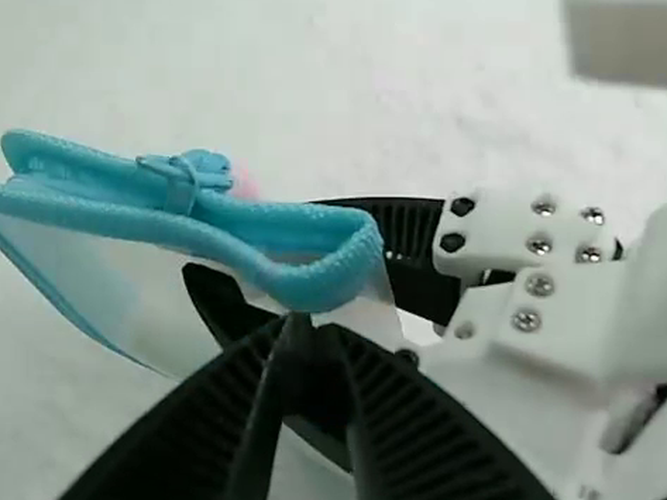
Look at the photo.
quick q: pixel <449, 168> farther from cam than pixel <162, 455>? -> Yes.
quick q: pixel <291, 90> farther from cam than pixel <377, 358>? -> Yes.
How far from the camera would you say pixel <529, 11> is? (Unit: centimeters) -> About 41.8 centimetres.
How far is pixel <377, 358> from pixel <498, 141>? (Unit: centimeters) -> About 29.5 centimetres.
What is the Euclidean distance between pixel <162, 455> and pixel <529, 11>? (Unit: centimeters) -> About 40.5 centimetres.
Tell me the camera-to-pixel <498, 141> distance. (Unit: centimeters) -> About 38.8 centimetres.
